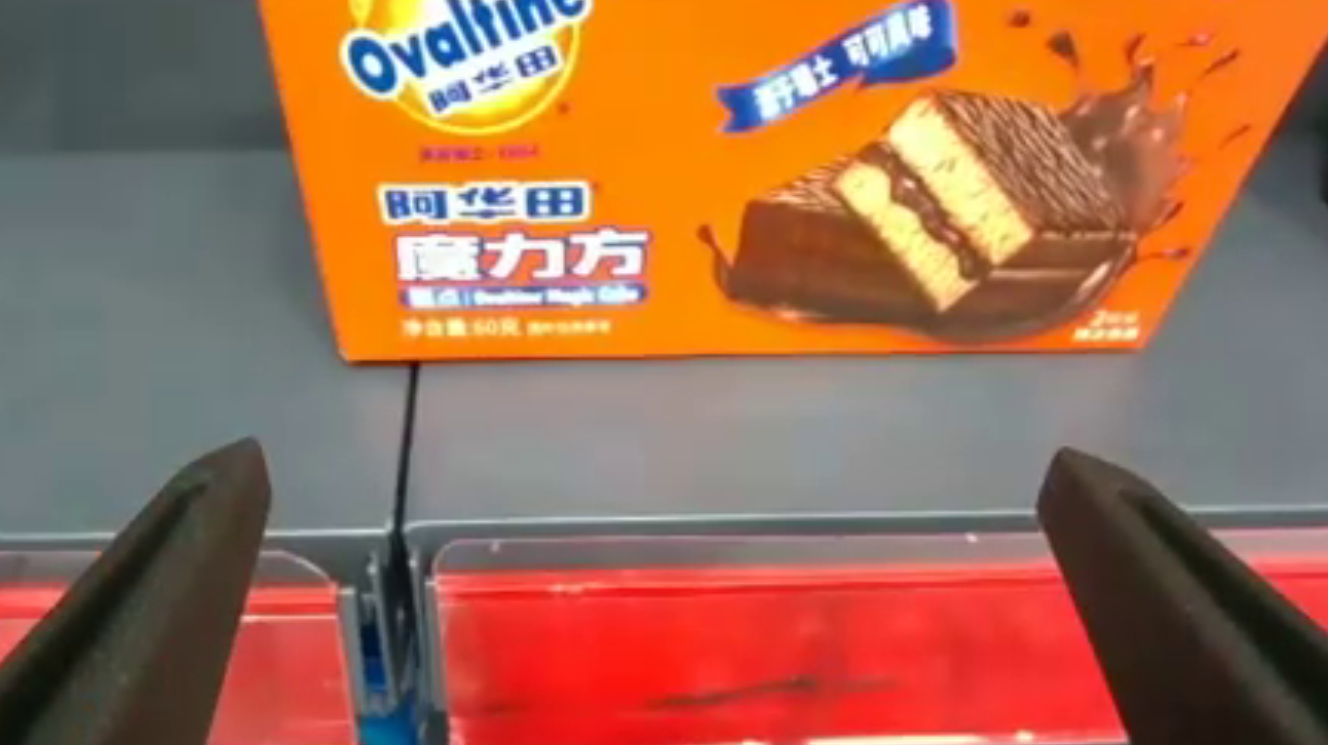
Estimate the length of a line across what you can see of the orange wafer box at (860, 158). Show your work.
Physical span ≈ 17.5 cm
Edge pixels: (294, 158), (1255, 158)
Apparent span = 1255 − 294 = 961 px
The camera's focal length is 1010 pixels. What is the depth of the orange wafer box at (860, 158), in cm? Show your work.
Distance from the camera = focal length × physical span / apparent span = 1010 × 17.5 / 961 = 18.4 cm
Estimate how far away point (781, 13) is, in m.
0.161
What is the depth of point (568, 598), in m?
0.182
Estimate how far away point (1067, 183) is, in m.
0.186
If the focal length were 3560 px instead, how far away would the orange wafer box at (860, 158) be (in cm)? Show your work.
Distance from the camera = focal length × physical span / apparent span = 3560 × 17.5 / 961 = 64.8 cm
